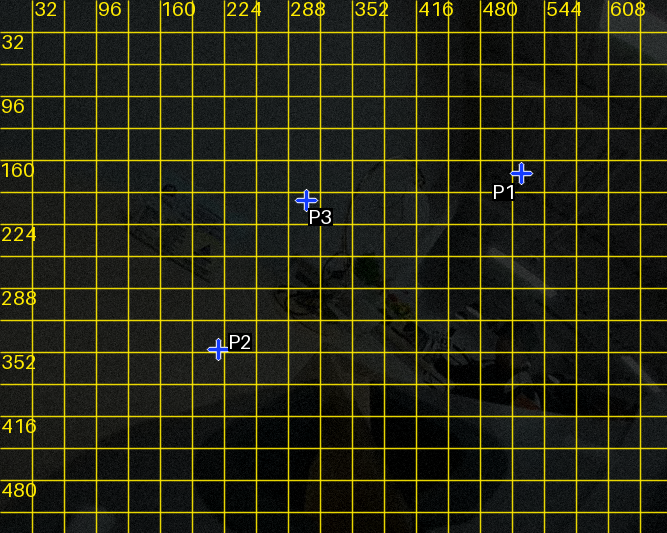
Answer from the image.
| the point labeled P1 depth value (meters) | 1.98 |
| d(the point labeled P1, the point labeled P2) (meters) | 3.15 |
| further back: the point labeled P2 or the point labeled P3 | point labeled P3 |
